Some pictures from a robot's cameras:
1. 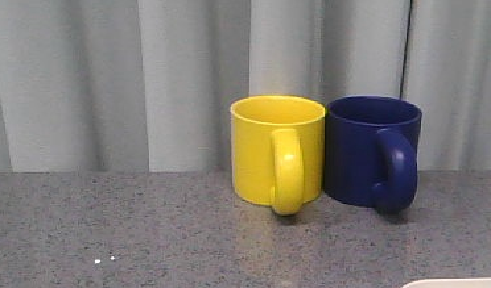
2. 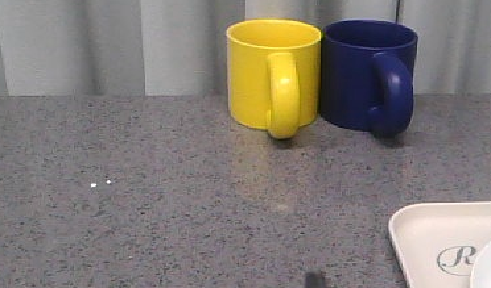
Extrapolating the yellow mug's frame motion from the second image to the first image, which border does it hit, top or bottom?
Bottom
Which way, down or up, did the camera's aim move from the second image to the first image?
Up
